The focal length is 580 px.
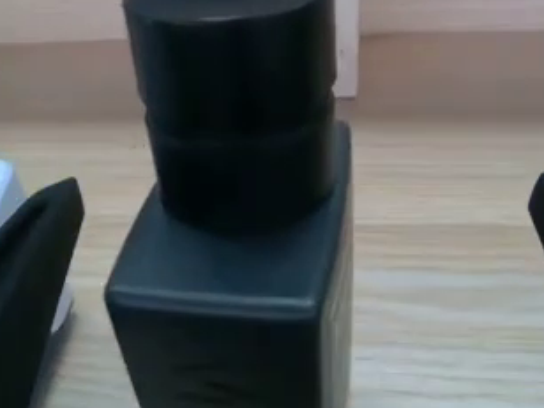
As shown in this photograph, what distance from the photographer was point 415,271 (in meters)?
0.229

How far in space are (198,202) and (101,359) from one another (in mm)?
136

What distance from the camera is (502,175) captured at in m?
0.274

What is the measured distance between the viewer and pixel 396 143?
0.998ft

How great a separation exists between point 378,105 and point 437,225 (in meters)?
0.111

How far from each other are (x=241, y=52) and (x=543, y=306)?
178mm

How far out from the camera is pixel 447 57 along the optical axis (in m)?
0.380

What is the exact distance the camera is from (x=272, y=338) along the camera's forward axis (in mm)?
84

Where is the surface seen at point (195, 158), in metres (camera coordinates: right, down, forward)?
(-0.012, -0.007, 0.088)

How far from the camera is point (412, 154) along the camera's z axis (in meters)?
0.295

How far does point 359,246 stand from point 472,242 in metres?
0.047

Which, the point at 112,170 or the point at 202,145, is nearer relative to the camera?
the point at 202,145

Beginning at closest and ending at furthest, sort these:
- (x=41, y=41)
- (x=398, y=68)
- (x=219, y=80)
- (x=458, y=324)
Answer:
(x=219, y=80)
(x=458, y=324)
(x=398, y=68)
(x=41, y=41)

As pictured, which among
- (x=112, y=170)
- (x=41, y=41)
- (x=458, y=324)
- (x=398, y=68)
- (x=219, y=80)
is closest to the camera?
(x=219, y=80)

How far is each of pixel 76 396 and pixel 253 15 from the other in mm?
163

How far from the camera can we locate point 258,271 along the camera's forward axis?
87 millimetres

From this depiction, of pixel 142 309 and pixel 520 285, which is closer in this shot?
pixel 142 309

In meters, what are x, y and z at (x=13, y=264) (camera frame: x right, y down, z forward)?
(-0.043, 0.010, 0.095)

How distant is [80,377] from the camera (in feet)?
0.655

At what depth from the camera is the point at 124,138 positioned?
1.095 ft

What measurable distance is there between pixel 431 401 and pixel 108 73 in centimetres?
32.1

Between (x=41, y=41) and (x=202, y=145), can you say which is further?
(x=41, y=41)

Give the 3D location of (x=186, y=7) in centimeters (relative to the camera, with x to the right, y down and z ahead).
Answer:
(-1.2, -2.6, 7.8)
